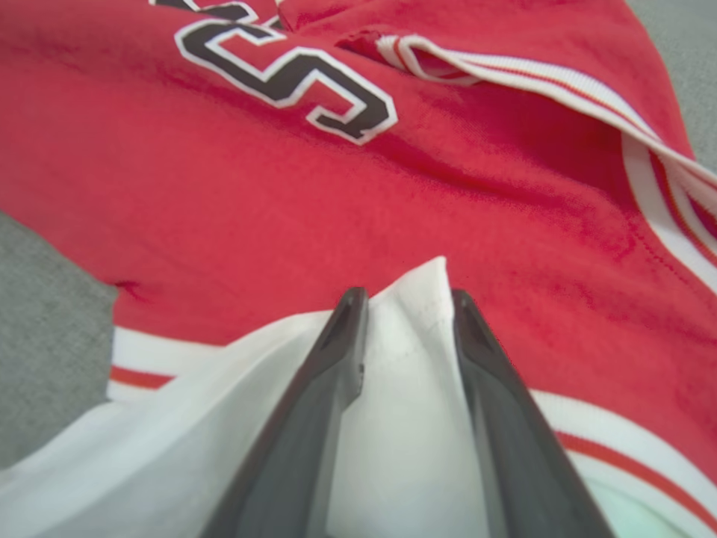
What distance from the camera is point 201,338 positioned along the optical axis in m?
0.11

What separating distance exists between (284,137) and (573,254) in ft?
0.32

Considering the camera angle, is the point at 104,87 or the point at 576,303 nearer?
the point at 576,303

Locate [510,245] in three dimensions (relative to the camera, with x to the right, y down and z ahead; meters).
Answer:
(0.045, -0.007, 0.104)

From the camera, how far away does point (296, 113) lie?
0.381ft

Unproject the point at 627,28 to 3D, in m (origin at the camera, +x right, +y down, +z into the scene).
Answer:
(0.082, -0.074, 0.102)

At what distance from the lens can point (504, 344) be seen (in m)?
0.10

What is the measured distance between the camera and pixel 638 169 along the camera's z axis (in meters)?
0.11

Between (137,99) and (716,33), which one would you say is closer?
(137,99)

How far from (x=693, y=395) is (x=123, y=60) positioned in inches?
8.05

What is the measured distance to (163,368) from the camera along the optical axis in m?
0.10

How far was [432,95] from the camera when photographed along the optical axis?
0.343ft

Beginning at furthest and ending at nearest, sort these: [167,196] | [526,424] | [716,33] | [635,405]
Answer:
1. [716,33]
2. [167,196]
3. [635,405]
4. [526,424]

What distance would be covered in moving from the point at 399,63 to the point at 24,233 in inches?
4.90

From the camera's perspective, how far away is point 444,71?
0.335ft

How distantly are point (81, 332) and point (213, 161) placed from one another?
0.203 ft

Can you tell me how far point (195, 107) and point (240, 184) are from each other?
0.03m

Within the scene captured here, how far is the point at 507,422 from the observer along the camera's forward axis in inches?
2.57

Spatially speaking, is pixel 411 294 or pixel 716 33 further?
pixel 716 33

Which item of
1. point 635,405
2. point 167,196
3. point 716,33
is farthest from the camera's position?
point 716,33

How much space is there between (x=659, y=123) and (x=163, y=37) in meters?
0.15

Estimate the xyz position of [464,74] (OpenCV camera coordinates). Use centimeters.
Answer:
(2.9, -5.5, 10.0)

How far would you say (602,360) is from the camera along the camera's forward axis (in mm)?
94
